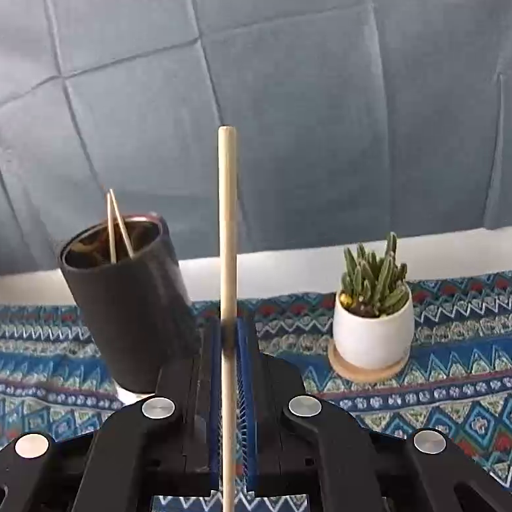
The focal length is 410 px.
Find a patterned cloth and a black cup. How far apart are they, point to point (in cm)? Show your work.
Patterned cloth: pixel (505, 370), depth: about 29.8 cm
Black cup: pixel (138, 317), depth: about 34.3 cm
Offset across the image: about 34.5 cm
Depth offset = 34.3 - 29.8 = 4.5 cm
Total distance = sqrt(offset across the image^2 + depth offset^2) = sqrt(34.5^2 + 4.5^2) = 34.8 cm
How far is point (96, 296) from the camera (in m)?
0.332
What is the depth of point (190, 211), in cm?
57.9
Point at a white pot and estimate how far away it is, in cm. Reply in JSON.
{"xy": [370, 343], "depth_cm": 33.0}
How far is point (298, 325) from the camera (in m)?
0.436
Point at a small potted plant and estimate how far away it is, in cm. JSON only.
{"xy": [373, 311], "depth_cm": 33.5}
